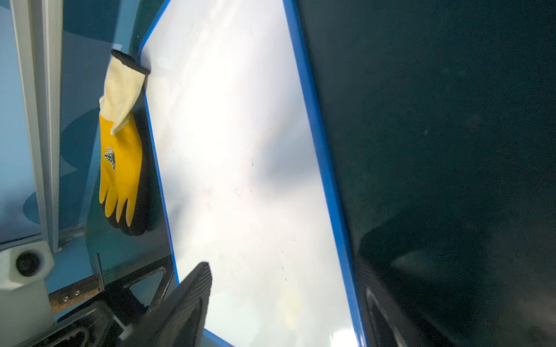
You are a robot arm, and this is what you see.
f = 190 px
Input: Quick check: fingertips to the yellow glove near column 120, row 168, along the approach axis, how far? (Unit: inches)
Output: 6.0 inches
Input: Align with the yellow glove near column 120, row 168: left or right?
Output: Left
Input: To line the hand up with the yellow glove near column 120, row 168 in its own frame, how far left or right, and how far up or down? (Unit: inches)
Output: Left: 7.8 inches, then down: 1.0 inches
